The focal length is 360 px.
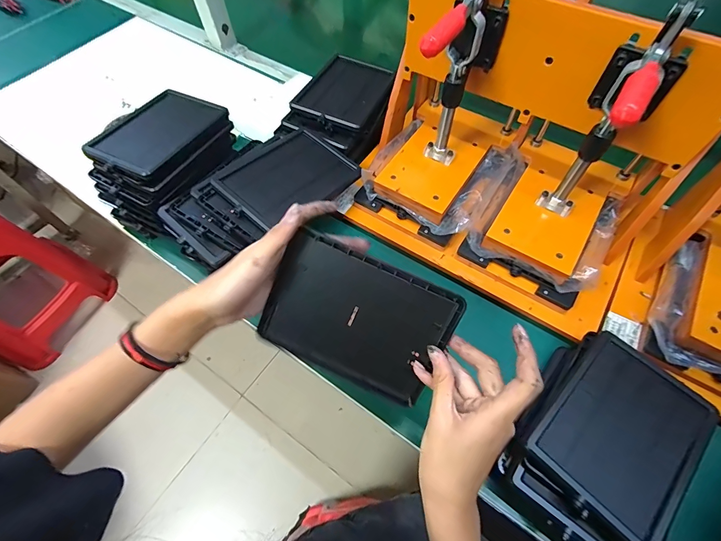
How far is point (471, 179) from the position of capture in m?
0.492

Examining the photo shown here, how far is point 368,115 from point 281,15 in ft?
3.999

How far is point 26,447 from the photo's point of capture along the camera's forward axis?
0.936 feet

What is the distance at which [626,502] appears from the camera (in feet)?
0.988

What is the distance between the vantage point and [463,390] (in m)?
0.309

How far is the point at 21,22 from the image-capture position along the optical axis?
0.823 metres

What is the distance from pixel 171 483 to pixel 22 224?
3.605 ft

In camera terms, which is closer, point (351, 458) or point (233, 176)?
point (233, 176)

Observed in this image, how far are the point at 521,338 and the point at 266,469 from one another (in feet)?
3.320

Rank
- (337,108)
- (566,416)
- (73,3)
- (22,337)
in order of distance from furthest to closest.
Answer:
(22,337)
(73,3)
(337,108)
(566,416)

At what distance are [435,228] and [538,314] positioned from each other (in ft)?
0.527

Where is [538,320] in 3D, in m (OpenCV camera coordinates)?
(0.212, 0.059, 0.427)

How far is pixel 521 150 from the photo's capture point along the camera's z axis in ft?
1.644

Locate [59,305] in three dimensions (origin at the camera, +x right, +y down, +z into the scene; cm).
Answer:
(-97.6, 11.3, 116.2)

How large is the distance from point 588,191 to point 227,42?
2.383 ft

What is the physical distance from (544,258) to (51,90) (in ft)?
3.421

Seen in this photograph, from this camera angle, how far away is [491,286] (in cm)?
44.5

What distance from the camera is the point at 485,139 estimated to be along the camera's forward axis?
514 mm

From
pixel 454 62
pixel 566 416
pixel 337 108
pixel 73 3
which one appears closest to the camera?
pixel 566 416

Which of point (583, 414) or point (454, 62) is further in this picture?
point (454, 62)

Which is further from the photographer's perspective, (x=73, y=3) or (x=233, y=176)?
(x=73, y=3)

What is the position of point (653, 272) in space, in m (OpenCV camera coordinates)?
(0.351, 0.003, 0.430)

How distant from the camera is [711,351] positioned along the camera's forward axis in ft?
1.189
